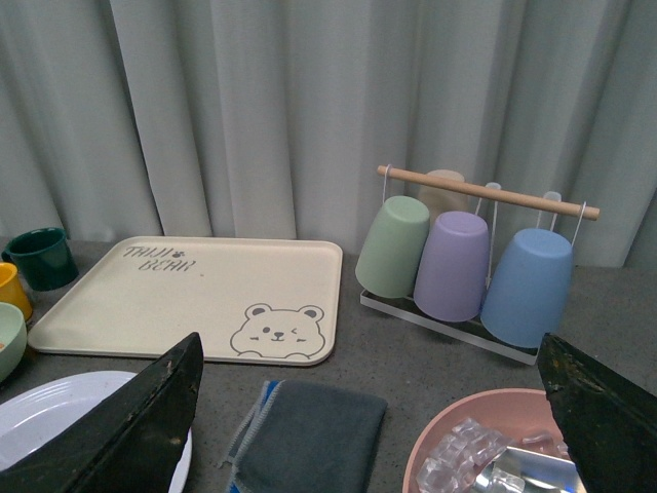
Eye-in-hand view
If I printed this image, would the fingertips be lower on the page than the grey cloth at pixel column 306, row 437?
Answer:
No.
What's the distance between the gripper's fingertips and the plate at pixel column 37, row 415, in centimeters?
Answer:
About 44.9 cm from the plate at pixel column 37, row 415.
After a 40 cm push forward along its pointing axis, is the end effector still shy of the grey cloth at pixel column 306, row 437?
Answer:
No.
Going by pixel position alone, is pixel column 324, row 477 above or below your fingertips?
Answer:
In the image, pixel column 324, row 477 is below the fingertips.
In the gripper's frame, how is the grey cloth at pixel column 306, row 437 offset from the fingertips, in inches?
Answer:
The gripper should go 1.1 in to the left, 10.4 in down and 6.4 in forward.
